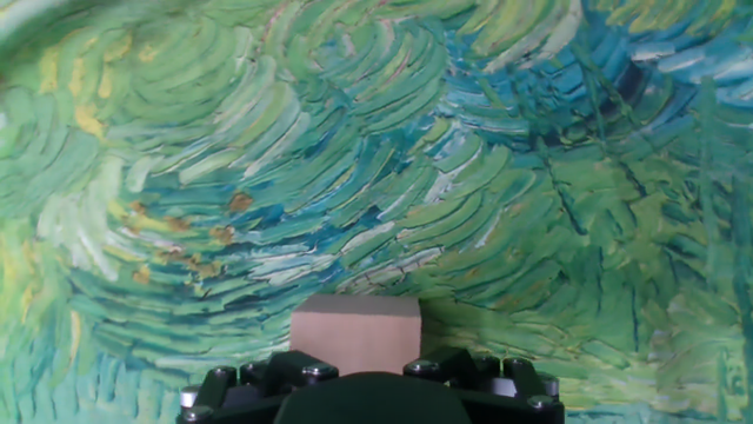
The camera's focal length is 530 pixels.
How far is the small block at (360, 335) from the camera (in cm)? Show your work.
Physical size ≈ 5.7 cm
Endpoints: (291, 335), (420, 335)
Size in the image = 420 − 291 = 129 px
Distance from the camera = focal length × physical size / size in the image = 530 × 5.7 / 129 = 23.4 cm
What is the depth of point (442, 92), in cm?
29.0
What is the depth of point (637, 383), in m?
0.279
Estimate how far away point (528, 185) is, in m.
0.285
